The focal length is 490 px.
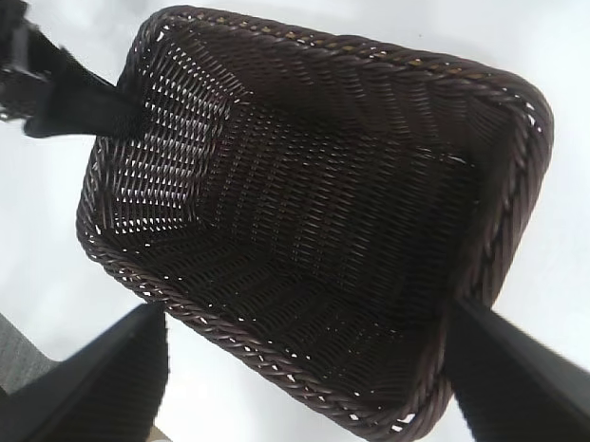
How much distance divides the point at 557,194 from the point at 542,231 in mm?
25

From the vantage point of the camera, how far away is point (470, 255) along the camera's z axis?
22.8 cm

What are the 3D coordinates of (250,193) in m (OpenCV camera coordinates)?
(-0.037, -0.022, 0.400)

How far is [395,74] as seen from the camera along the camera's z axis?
26.1 cm

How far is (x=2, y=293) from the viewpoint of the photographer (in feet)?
1.799

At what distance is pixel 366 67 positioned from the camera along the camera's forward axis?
270mm

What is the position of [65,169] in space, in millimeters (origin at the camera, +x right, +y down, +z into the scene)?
(-251, -57, 537)

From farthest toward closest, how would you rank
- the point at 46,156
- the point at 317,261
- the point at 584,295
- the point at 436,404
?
1. the point at 46,156
2. the point at 317,261
3. the point at 584,295
4. the point at 436,404

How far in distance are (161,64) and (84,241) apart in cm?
14.4

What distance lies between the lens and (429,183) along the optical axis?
0.338 m

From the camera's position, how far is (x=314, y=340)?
29.3 cm

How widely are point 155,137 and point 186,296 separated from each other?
0.472 ft

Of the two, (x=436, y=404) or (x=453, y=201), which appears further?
(x=453, y=201)

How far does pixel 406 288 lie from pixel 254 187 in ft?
0.485

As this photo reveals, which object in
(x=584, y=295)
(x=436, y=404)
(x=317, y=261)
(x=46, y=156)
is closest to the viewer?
(x=436, y=404)

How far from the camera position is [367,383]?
25.5 centimetres

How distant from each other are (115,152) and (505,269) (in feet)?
0.930

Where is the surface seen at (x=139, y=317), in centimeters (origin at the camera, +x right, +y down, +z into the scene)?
(-3.4, 2.1, 10.7)

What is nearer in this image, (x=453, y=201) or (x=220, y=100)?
(x=453, y=201)

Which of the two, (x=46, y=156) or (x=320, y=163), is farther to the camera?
(x=46, y=156)

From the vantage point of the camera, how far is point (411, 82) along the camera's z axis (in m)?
0.260

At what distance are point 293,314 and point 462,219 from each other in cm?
12.9

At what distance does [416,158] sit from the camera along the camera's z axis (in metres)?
0.345
